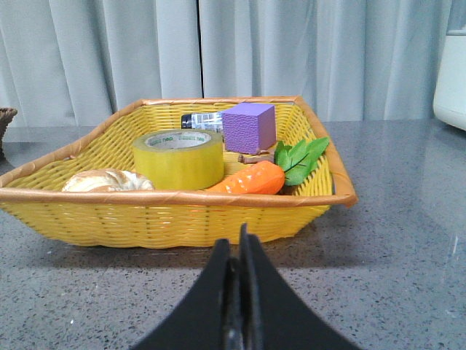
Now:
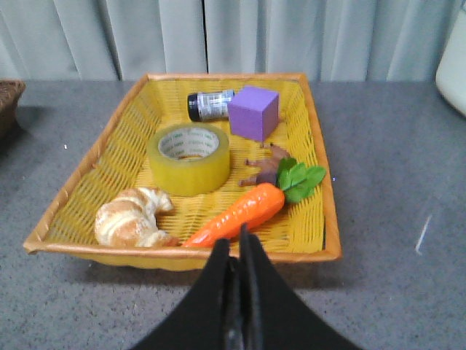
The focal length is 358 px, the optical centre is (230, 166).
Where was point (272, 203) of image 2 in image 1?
[271, 177]
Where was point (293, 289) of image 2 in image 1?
[301, 267]
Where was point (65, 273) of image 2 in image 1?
[16, 259]
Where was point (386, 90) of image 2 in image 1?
[385, 125]
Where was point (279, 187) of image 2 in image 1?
[278, 165]
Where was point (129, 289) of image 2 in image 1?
[91, 272]
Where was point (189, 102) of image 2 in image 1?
[183, 122]
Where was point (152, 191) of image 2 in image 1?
[133, 174]
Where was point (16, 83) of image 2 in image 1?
[8, 109]
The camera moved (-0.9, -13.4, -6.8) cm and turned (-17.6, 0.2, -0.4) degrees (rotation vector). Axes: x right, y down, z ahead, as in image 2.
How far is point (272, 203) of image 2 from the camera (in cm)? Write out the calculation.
In image 1: (271, 177)
Lens distortion: small
Corrected for the turn = (271, 177) rotated by (17.6, -0.2, 0.4) degrees = (272, 65)
Parallax in y = 65 - 203 = -138 px
Pixels from centre = 65 - 166 = -101 px
Depth = (focal length * move down - pixels from centre * move ahead) / parallax = (358 * (-13.4) - (-101) * (-6.8)) / (-138) = (-4797.2 - 686.8) / (-138) = -5484 / (-138) = 39.7 cm
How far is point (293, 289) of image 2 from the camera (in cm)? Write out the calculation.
In image 1: (301, 267)
Lens distortion: small
Corrected for the turn = (301, 267) rotated by (17.6, -0.2, 0.4) degrees = (297, 155)
Parallax in y = 155 - 289 = -134 px
Pixels from centre = 155 - 166 = -11 px
Depth = (focal length * move down - pixels from centre * move ahead) / parallax = (358 * (-13.4) - (-11) * (-6.8)) / (-134) = (-4797.2 - 74.8) / (-134) = -4872 / (-134) = 36.4 cm
